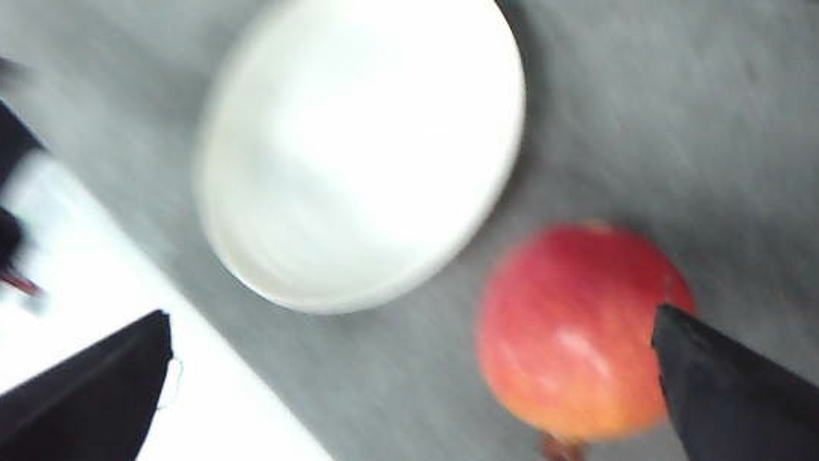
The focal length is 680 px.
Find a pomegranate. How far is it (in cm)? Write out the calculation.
Location: (566, 323)
Edges: (531, 240), (644, 428)
Span in pixels = √((644 − 531)² + (428 − 240)²) = 219 px
Physical span ≈ 7.4 cm
Depth = focal length × physical span / span in pixels = 680 × 7.4 / 219 = 23.0 cm
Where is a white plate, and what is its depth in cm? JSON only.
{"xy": [365, 116], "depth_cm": 38.5}
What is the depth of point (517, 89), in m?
0.320
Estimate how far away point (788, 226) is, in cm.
26.8
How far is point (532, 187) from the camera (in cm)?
32.5
